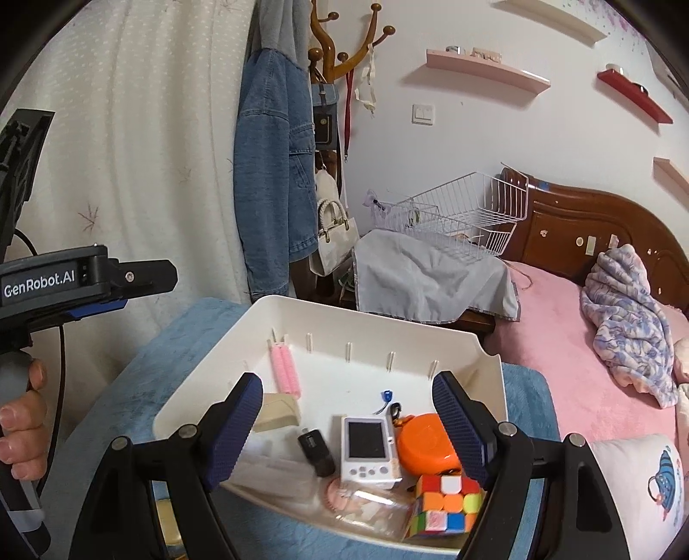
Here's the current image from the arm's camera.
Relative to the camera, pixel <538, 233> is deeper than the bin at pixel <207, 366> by 59.4 cm.
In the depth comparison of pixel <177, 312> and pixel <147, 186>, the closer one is pixel <147, 186>.
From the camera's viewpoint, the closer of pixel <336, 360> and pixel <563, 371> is pixel <336, 360>.
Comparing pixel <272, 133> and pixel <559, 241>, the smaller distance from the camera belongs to pixel <272, 133>.
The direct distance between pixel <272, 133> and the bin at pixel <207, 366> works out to 55.6 cm.
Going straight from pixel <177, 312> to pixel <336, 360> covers 40.5 cm.
